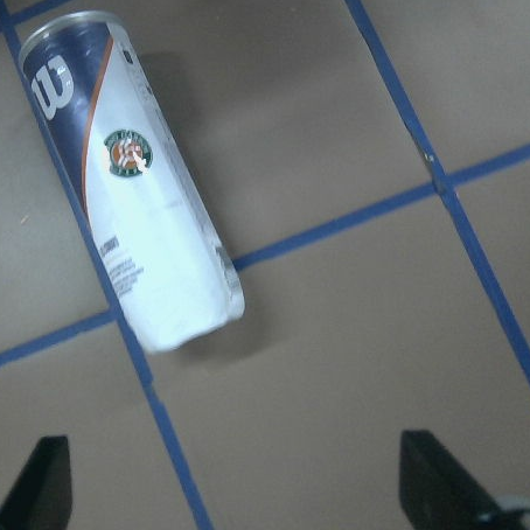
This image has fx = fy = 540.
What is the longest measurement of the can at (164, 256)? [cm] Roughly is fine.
21 cm
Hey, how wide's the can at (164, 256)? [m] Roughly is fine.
0.07 m
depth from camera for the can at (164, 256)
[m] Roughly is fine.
0.31 m
